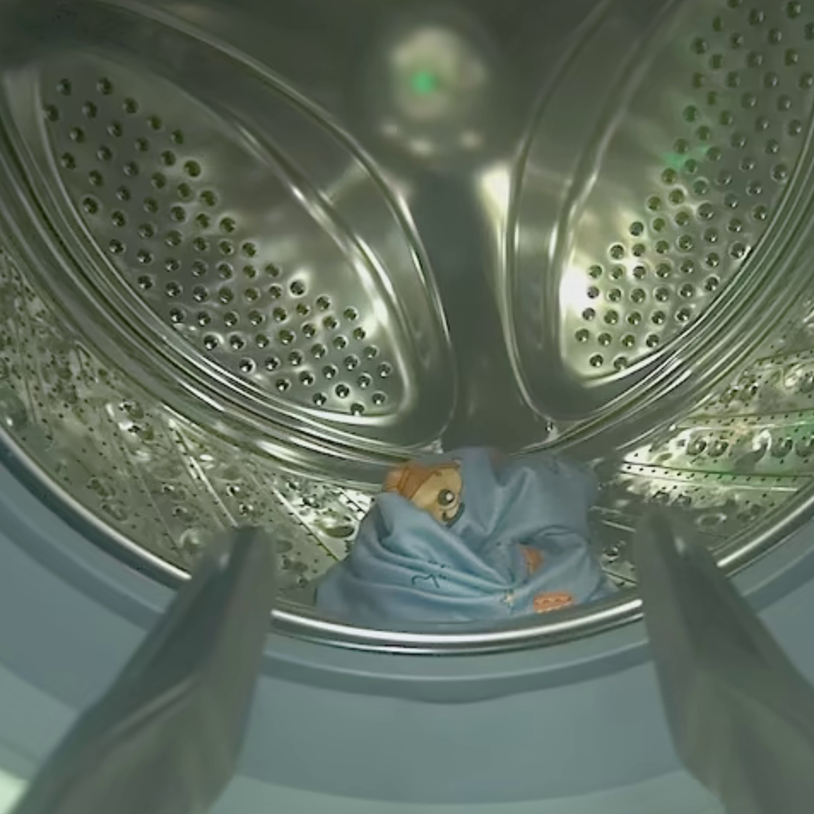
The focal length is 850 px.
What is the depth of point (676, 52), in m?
0.460
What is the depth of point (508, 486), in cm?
37.8
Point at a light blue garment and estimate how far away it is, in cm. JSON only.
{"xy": [421, 575], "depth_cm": 33.5}
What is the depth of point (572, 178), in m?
0.481
